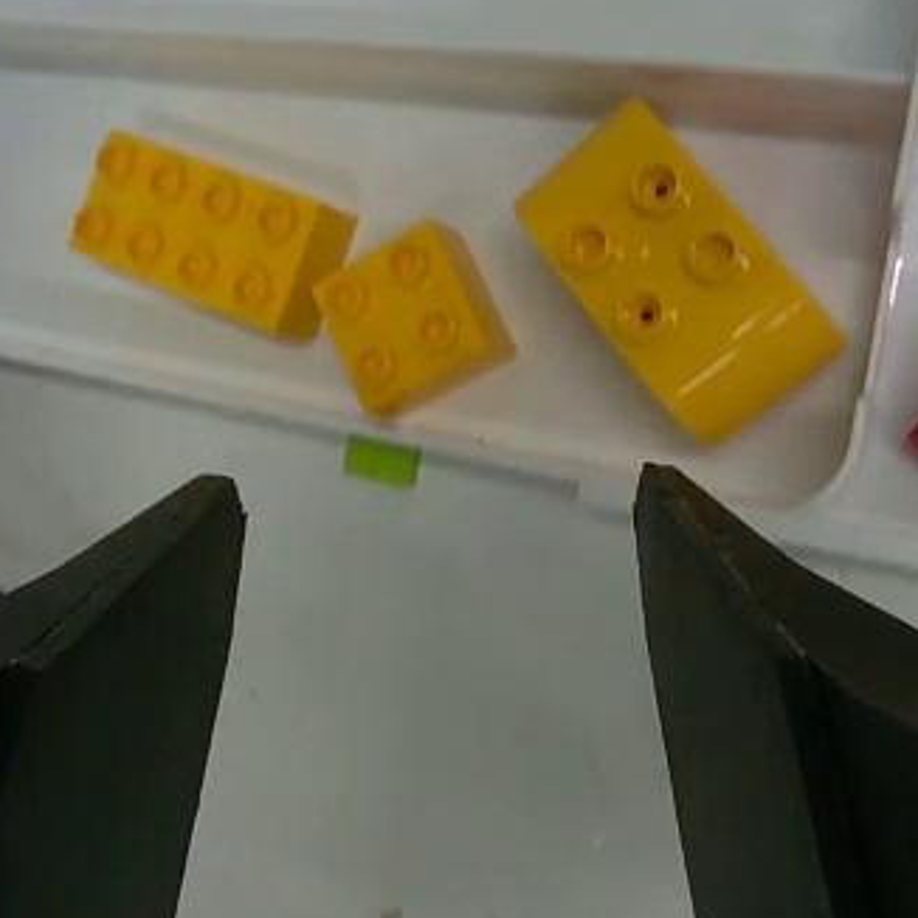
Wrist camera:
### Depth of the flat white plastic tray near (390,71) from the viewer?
The camera is separated from the flat white plastic tray near (390,71) by 24.6 centimeters.

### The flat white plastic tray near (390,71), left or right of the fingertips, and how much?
The left-right offset of the flat white plastic tray near (390,71) with respect to the end effector is 1.3 centimeters to the left.

